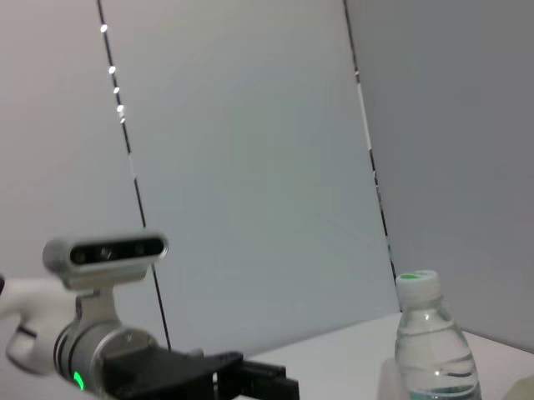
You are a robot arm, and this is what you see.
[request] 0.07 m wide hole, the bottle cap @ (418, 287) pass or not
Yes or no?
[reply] Yes.
